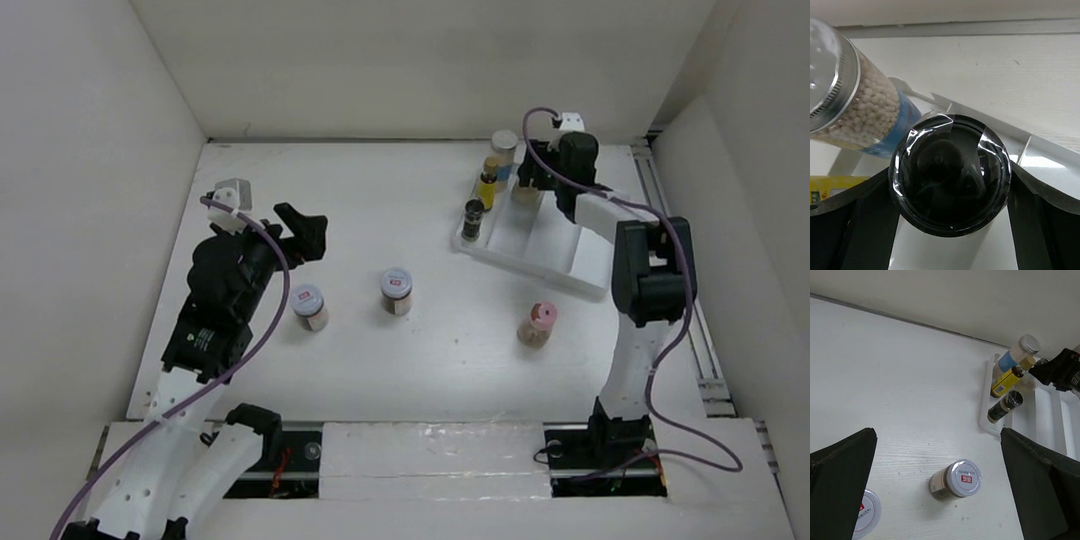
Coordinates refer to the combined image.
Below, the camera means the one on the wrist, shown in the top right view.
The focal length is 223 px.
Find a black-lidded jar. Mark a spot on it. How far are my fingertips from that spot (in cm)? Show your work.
Where the fingertips would meet: at (954, 165), depth ≈ 14.9 cm
Black-lidded jar: at (949, 173), depth ≈ 11.0 cm
Ahead = object depth - fingertip depth = 11.0 - 14.9 = -3.9 cm
Right of the fingertips ≈ -0.1 cm
Down from the fingertips ≈ -0.1 cm
Total distance = sqrt(ahead^2 + right^2 + down^2) = sqrt((-3.9)^2 + (-0.1)^2 + (-0.1)^2) = 3.9 cm
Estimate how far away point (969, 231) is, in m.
0.108
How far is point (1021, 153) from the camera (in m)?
0.224
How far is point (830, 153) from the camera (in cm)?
26.2
